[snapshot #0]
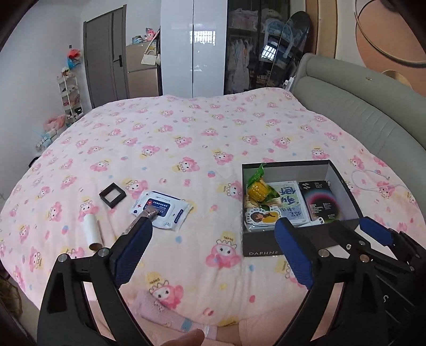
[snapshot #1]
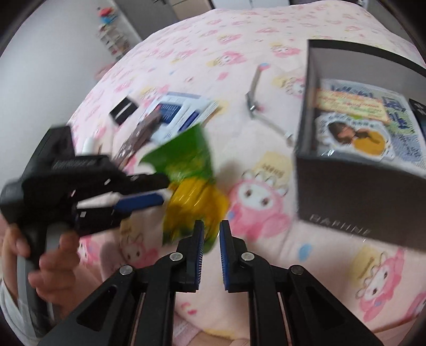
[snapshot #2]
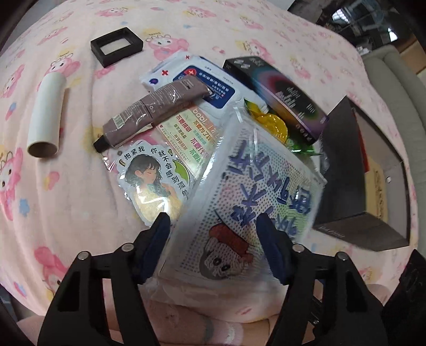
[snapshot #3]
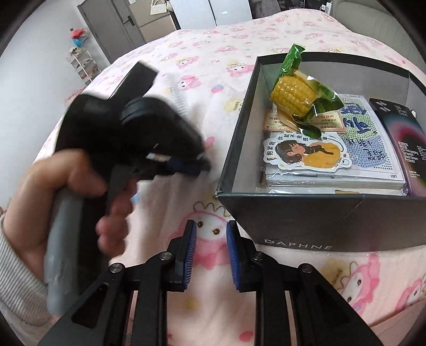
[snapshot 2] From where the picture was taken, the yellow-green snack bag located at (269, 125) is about 17.8cm away.
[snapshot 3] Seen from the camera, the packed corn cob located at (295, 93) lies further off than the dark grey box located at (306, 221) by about 5.8cm.
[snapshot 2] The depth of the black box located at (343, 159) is 19.9cm.
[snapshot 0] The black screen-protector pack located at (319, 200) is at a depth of 39.0cm.
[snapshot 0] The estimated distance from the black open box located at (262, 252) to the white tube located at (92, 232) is 42.6cm.
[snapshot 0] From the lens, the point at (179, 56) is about 153.5cm away.
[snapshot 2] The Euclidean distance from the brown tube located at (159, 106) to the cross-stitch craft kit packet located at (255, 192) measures 12.2cm.
